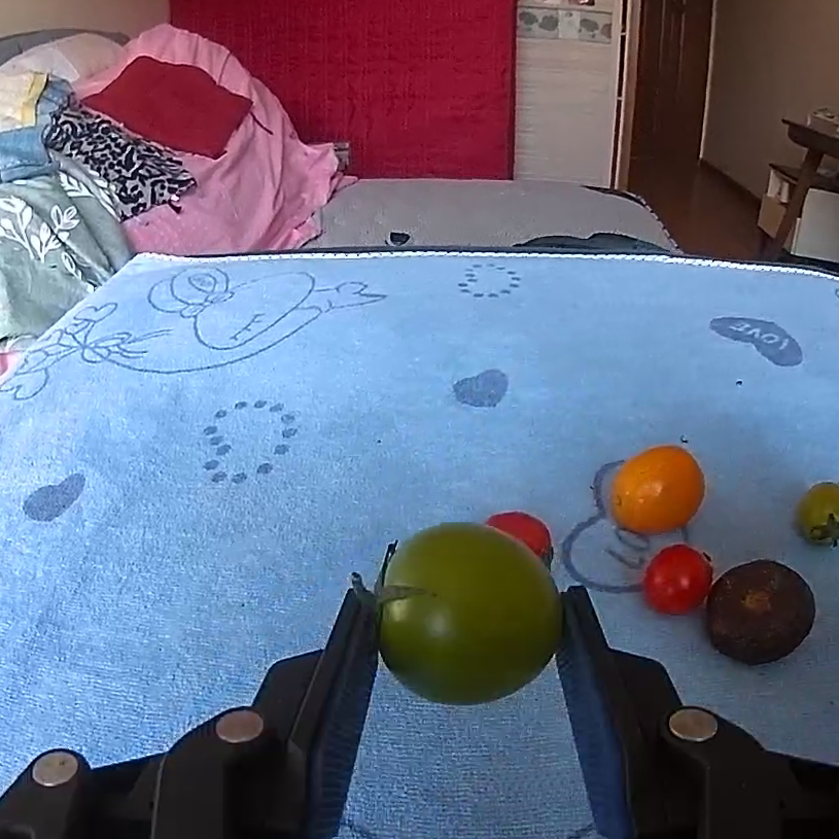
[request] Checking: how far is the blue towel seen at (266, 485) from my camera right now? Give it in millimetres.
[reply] Around 282 mm.
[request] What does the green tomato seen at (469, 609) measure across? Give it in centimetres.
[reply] Best guess: 3.1 cm.
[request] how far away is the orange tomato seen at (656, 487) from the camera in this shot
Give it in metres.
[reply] The depth is 0.251 m.
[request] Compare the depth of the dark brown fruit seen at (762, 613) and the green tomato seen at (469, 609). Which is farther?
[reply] It's the dark brown fruit.
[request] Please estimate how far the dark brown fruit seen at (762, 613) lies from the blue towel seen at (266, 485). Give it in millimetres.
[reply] Somewhere around 217 mm.
